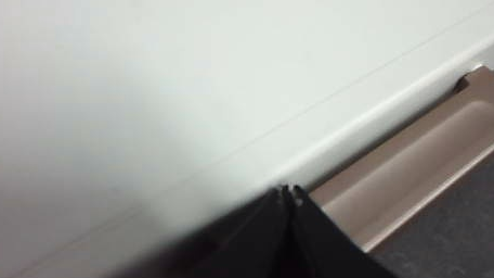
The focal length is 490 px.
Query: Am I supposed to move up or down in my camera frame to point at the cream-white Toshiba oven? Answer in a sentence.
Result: In the wrist camera frame, the gripper points at the cream-white Toshiba oven by going up.
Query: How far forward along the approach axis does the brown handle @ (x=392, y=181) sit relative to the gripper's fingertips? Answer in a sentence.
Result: In the pointing direction, the distance still to close between the jaws and the brown handle @ (x=392, y=181) is 2.7 centimetres.
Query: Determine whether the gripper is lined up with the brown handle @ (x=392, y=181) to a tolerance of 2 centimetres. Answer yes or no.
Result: no
